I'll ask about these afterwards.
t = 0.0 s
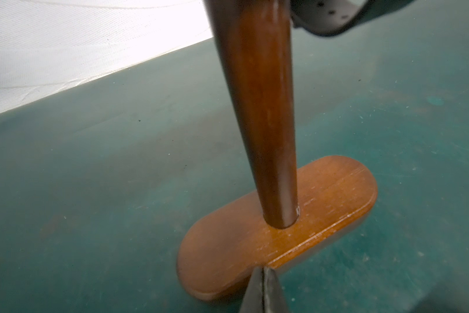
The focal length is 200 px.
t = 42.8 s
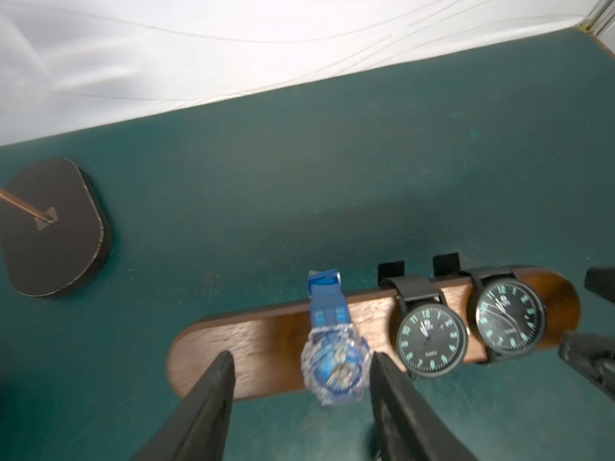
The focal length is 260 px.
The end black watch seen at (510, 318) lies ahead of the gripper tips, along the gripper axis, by 4 cm.
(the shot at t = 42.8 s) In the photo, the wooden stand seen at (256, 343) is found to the left of the gripper.
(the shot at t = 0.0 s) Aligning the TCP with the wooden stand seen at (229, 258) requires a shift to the left.
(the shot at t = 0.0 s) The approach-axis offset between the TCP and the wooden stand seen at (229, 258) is 1 cm.
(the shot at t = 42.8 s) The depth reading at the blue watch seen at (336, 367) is 14 cm.
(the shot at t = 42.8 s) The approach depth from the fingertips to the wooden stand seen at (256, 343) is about 4 cm.
